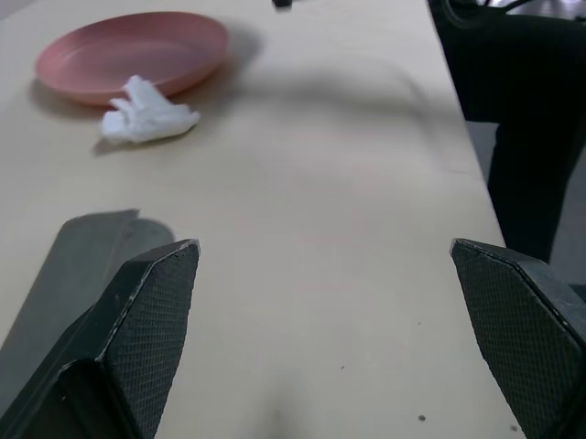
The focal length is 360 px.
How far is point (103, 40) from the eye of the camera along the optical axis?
42.2 cm

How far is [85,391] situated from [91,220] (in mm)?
204

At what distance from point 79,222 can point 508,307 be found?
243mm

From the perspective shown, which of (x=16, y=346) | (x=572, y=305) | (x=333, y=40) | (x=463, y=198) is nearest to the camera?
(x=572, y=305)

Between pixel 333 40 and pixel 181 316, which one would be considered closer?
pixel 181 316

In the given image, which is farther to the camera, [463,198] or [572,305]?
[463,198]

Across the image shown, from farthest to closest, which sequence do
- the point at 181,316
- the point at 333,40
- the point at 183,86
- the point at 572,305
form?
the point at 333,40 > the point at 183,86 > the point at 181,316 > the point at 572,305

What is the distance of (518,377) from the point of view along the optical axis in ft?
0.231

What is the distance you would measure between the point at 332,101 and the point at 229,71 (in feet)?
0.398

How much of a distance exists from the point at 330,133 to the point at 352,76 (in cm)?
10.2

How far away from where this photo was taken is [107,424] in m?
0.059

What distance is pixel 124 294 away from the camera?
66mm

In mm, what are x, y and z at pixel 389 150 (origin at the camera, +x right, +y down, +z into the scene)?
(74, -53, 276)

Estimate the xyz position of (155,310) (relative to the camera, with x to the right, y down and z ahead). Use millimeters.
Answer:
(-28, 18, 72)

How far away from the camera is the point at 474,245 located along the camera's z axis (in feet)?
0.305

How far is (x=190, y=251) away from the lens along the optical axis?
0.320 ft

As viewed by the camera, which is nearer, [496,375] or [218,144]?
[496,375]

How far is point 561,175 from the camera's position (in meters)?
0.630

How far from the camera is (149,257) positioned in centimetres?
8.1

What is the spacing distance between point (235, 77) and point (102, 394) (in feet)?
1.166

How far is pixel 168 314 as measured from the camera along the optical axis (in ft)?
0.259

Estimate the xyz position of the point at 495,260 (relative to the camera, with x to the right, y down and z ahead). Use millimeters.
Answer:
(46, 9, 82)

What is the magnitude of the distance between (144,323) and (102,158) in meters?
0.260
